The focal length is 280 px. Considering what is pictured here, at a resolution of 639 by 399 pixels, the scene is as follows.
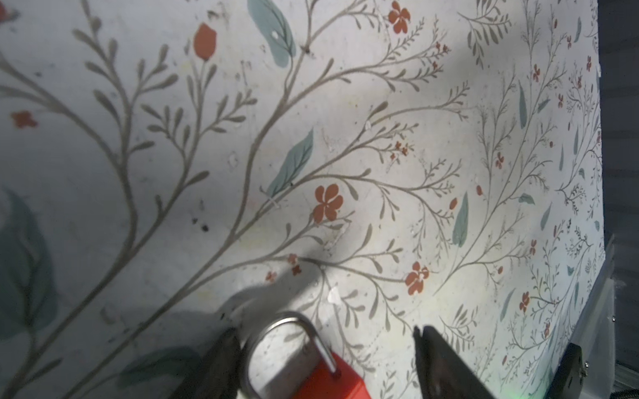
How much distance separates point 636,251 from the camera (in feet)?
1.374

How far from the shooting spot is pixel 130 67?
76mm

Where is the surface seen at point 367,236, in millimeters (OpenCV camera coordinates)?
(23, 16, 132)

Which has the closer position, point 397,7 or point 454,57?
point 397,7

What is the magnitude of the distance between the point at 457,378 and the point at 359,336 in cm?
7.0

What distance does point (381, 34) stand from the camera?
123 millimetres

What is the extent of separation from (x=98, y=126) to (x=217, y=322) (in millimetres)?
65

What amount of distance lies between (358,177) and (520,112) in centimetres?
17.1

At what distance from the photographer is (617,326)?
0.498 meters

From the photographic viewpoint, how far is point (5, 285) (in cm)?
6.9

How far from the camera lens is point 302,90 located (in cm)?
10.4

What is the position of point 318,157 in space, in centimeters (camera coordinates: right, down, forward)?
(0.0, -1.6, 11.2)

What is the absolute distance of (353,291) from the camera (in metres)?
0.130

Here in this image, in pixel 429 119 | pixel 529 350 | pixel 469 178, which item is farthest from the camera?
pixel 529 350

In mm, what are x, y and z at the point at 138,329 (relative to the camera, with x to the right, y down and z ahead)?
(-52, 35, 85)

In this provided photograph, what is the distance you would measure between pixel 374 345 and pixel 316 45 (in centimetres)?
13.2

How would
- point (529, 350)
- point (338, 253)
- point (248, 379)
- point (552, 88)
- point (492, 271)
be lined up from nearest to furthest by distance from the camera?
point (248, 379) < point (338, 253) < point (492, 271) < point (552, 88) < point (529, 350)

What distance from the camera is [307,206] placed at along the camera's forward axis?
11.1 cm

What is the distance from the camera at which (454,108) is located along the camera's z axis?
0.522 feet

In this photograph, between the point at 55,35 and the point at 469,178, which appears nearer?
the point at 55,35

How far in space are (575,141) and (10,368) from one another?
418 millimetres

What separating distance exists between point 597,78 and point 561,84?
4.83 inches
